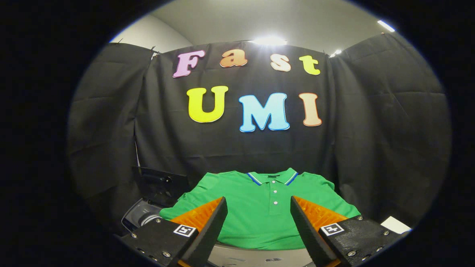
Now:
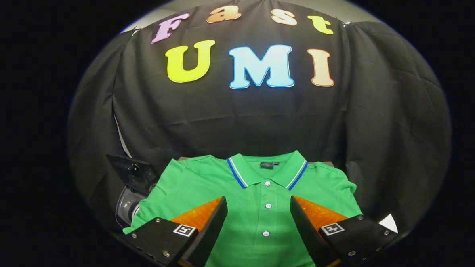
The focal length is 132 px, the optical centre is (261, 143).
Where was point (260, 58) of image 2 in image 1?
[263, 105]
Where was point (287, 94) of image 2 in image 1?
[284, 135]
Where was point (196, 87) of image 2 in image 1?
[212, 127]
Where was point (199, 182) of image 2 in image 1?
[230, 183]
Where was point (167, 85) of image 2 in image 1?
[187, 121]
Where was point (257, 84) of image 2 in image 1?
[261, 128]
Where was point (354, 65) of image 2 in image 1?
[338, 103]
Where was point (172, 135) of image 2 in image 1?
[188, 165]
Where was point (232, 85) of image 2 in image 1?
[241, 129]
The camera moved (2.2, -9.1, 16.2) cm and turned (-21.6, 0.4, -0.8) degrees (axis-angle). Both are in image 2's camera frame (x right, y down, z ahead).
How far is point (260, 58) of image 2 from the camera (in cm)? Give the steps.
Same point in image 1: (263, 105)
Lens distortion: too large to triangulate
Depth by eye ≈ 57.4 cm
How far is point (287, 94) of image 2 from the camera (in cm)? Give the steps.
Same point in image 1: (284, 135)
Lens distortion: too large to triangulate
Depth by eye ≈ 67.3 cm
